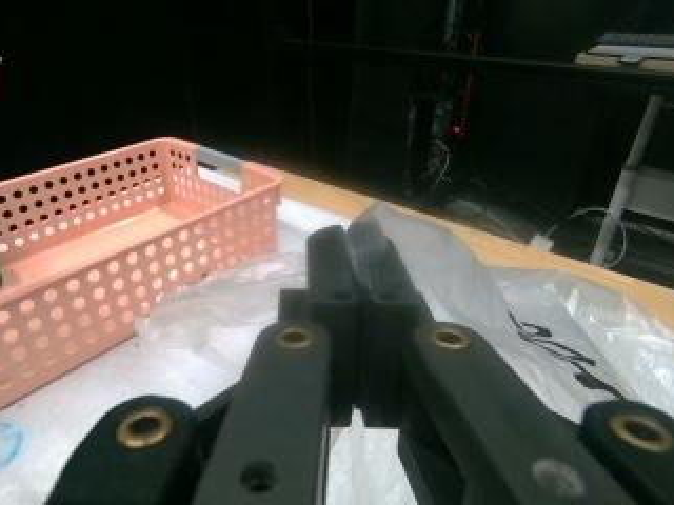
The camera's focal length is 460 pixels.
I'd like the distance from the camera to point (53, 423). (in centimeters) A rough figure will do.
28 cm
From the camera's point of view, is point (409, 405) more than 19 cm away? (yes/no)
no
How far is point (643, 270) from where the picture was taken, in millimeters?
1657 mm
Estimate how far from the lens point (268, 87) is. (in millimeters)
1454 mm
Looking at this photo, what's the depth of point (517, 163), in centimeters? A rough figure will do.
190 cm
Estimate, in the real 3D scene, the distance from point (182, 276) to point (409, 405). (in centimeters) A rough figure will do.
33 cm
